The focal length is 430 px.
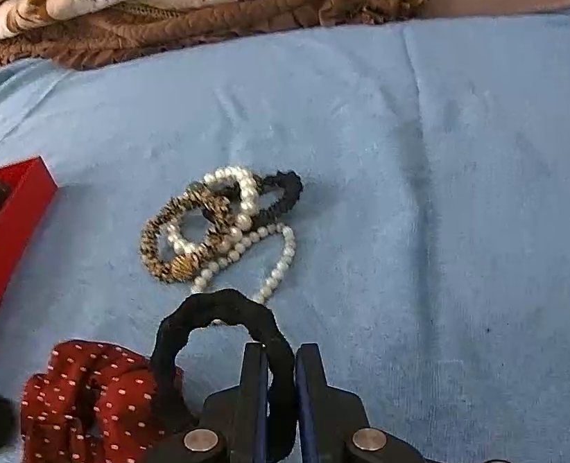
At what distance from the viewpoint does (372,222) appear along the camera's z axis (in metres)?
0.233

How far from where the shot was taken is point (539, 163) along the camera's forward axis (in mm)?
239

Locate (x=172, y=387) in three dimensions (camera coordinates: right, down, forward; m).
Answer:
(-0.037, 0.051, 0.130)

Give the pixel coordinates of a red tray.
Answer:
(3, 243)

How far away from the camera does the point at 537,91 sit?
0.979 ft

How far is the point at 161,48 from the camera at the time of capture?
53.1cm

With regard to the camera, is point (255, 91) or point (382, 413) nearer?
point (382, 413)

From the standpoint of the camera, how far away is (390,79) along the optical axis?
0.345 metres

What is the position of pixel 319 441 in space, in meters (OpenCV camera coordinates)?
(0.007, 0.042, 0.079)

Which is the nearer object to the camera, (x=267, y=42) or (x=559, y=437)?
(x=559, y=437)

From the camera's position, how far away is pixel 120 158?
340 millimetres

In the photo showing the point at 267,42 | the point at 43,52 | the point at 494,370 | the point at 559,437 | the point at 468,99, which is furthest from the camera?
the point at 43,52

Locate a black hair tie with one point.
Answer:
(204,316)

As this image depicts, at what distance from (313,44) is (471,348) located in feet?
1.229

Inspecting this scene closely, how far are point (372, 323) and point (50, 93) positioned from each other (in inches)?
21.70

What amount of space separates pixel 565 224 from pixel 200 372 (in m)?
0.209

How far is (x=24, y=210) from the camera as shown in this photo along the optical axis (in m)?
0.285

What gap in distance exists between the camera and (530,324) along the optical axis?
0.168m

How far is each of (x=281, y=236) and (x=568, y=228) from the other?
165 mm
